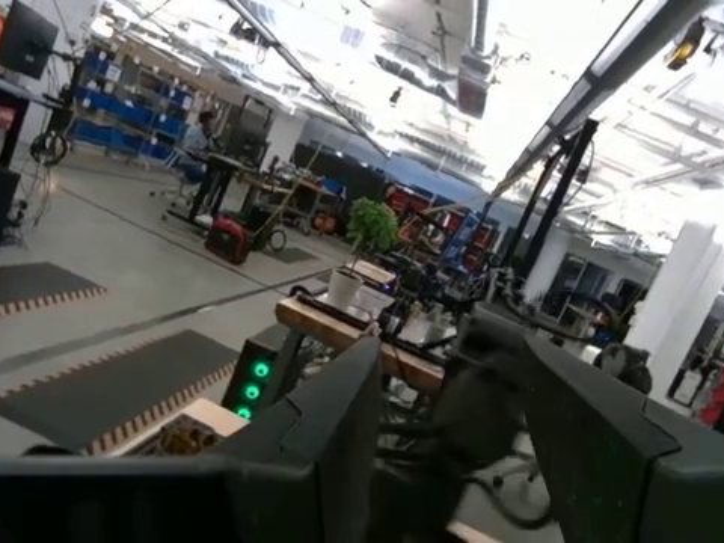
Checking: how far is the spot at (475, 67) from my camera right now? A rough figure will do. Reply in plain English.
Looking through the camera, the spot at (475, 67) is about 15 ft away.
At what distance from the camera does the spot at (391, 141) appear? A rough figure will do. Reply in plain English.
In camera coordinates, the spot at (391, 141) has a depth of 20 ft.
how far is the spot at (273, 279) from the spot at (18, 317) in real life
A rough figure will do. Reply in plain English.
The 3D distance between the spot at (18, 317) and the spot at (273, 279) comes to 10 ft.
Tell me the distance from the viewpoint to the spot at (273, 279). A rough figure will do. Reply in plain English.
The spot at (273, 279) has a depth from the camera of 18 ft.
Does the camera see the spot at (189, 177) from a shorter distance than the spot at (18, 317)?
no
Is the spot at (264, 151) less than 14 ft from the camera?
no
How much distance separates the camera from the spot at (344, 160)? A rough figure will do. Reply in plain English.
The spot at (344, 160) appears at a camera distance of 21 ft.
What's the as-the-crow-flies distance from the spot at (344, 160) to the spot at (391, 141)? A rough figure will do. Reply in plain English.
The real-world distance between the spot at (344, 160) and the spot at (391, 141) is approximately 2 ft.
